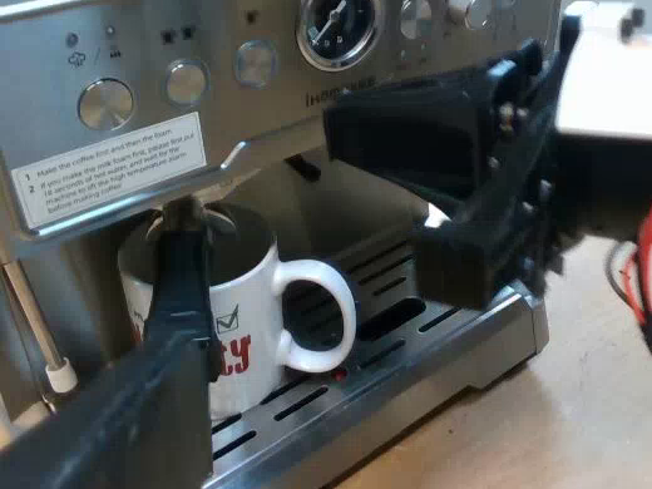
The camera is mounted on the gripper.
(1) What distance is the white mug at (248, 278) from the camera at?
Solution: 0.385 m.
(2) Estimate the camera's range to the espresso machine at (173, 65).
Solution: 0.278 m.
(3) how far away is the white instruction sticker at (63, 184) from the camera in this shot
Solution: 0.270 m.
